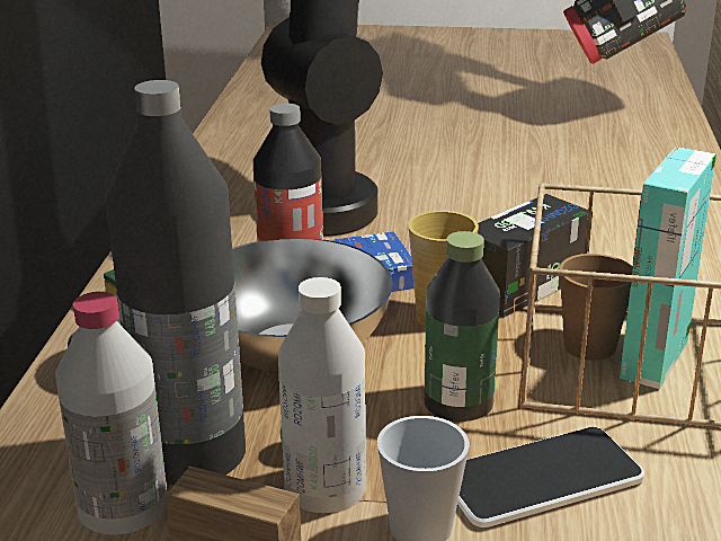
- Let me know the depth of the jar at 610,28. Use cm.
= 140.0
- What's the camera-distance offset of the spot at pixel 526,216 beyond the cup at 421,490 in cm?
= 35.4
- Give me the depth of the bottle at 322,402. Use cm.
= 79.5
- Identify whichever of the spot at pixel 188,227 and the box at 667,257 lies farther from the camera.
= box at 667,257
- Say the depth of the spot at pixel 316,413. Use cm.
= 80.0
- Depth comparison between the spot at pixel 83,7 and the spot at pixel 172,462: which is farther?
= spot at pixel 83,7
